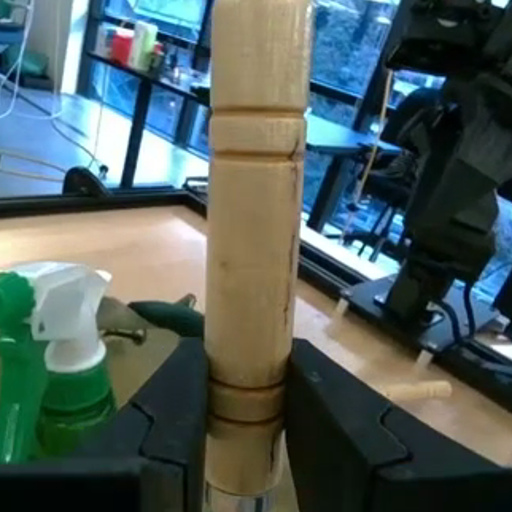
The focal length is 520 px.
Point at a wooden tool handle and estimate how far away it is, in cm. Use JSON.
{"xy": [261, 38], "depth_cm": 7.9}
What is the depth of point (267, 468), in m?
0.10
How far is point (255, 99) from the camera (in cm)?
8.1
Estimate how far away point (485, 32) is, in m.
0.30
